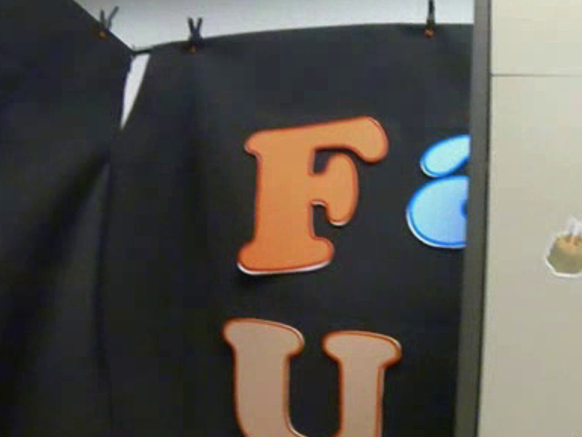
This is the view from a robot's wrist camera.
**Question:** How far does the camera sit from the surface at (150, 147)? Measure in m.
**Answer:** 0.947

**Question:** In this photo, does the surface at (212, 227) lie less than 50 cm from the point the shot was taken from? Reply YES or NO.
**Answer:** NO

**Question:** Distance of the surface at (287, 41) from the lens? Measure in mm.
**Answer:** 1012

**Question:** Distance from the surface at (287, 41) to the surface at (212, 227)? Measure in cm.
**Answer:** 48.9

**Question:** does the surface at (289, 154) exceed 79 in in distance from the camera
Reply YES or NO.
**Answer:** NO

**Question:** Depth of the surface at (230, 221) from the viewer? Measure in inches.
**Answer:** 34.6

